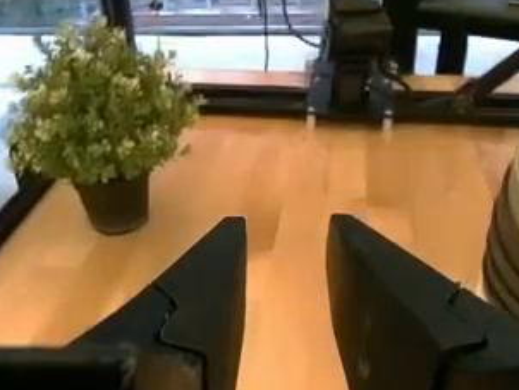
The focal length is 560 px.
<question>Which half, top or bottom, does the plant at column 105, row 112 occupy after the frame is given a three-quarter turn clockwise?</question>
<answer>Bottom</answer>
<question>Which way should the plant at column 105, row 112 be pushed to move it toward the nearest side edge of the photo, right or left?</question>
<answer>Left</answer>
